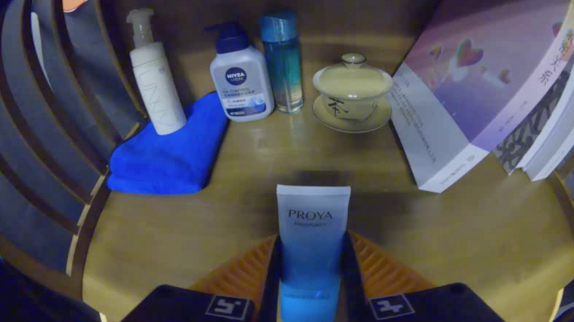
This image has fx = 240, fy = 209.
1. What's the distance from my viewpoint to the saucer at pixel column 353, row 125? Give it in mm. Roughly is fine.
217 millimeters
2. The white pump bottle at pixel column 156, row 75 is how far from the camera? Give it in mm. Roughly is fine.
220 millimeters
3. The folded blue cloth at pixel column 171, row 151 and the saucer at pixel column 353, row 125: distance? Give it in mm. Roughly is fine.
182 millimeters
4. what depth is the surface at column 281, row 192 at
Give it in mm. Roughly is fine.
126 millimeters
